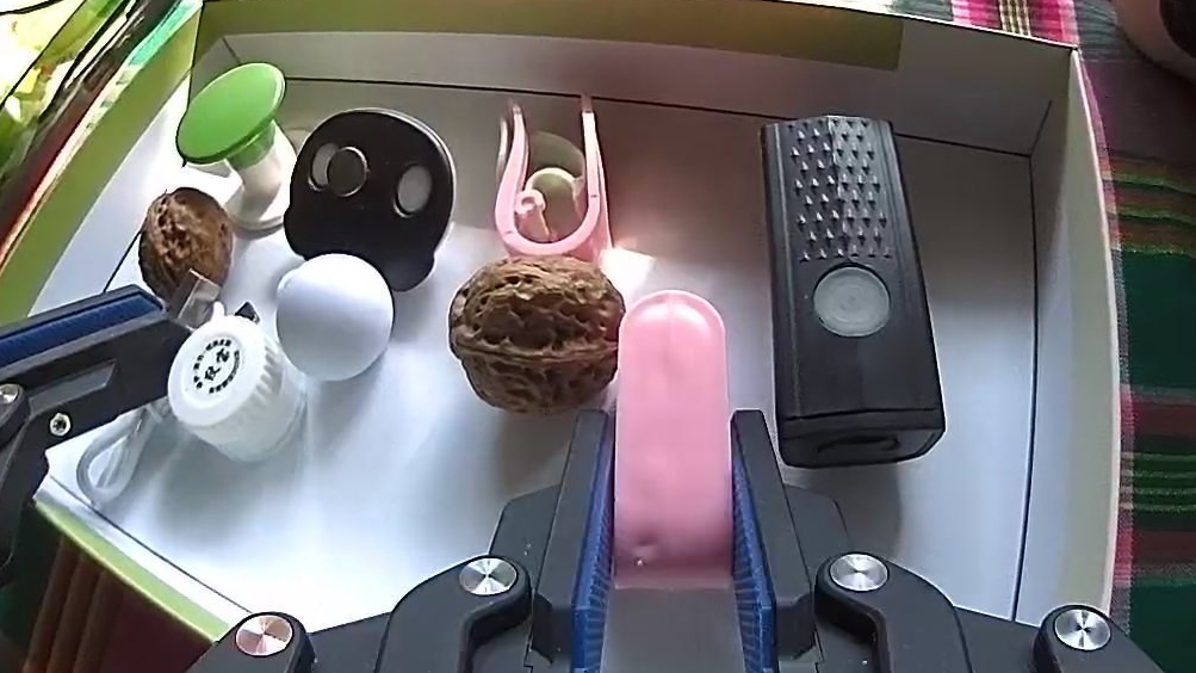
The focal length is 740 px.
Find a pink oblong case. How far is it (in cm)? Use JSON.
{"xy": [671, 426], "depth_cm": 10.8}
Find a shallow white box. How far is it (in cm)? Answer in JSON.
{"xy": [1047, 285], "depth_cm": 13.1}
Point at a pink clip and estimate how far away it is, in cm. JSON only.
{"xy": [552, 187], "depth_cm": 15.1}
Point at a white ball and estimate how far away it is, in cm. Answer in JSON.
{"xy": [335, 314], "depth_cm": 13.3}
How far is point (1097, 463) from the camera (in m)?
0.090
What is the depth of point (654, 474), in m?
0.104
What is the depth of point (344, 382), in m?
0.146
